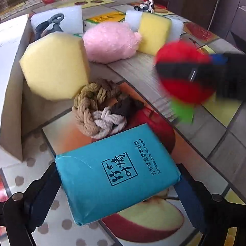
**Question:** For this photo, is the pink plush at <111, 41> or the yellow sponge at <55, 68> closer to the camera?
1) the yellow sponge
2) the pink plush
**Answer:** 1

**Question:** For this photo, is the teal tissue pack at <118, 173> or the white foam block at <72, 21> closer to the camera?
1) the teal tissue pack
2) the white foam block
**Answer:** 1

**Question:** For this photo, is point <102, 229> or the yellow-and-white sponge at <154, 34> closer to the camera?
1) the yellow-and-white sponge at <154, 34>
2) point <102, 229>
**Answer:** 2

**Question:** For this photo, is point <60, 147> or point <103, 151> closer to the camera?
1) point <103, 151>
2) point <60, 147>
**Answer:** 1

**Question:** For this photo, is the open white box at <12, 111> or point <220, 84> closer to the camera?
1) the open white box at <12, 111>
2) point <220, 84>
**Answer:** 2

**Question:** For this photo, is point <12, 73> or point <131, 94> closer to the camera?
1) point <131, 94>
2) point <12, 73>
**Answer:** 2

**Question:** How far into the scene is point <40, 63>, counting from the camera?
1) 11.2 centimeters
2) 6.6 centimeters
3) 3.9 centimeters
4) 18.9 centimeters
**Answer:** 1

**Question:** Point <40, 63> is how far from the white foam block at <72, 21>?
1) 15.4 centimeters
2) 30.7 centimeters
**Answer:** 1

